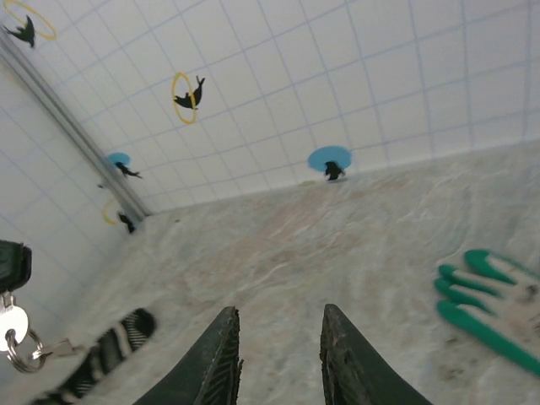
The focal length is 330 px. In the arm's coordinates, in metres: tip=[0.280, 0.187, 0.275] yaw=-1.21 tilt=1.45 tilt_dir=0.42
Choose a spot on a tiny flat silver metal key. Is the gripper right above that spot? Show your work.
Tiny flat silver metal key: at (10, 324)
Where the gripper would land: below the picture
Gap right in the picture ≈ -0.109 m
Gap up in the picture ≈ 0.021 m
Picture right, in the arm's axes = (cos(yaw), sin(yaw)) = (cos(-1.21), sin(-1.21)) = (0.353, -0.936)
Picture up, in the arm's axes = (-sin(yaw), cos(yaw)) = (0.936, 0.353)
Move = gap right × picture right + gap up × picture up = -0.109 × (0.353, -0.936) + 0.021 × (0.936, 0.353) = (-0.019, 0.109) m
Target = tip + move = (0.280, 0.187) + (-0.019, 0.109) = (0.261, 0.296) m
Length of the move = √((-0.019)² + 0.109²) = 0.111 m
Lined up (within 0.02 m)? 0.111 ≥ 0.02, so no
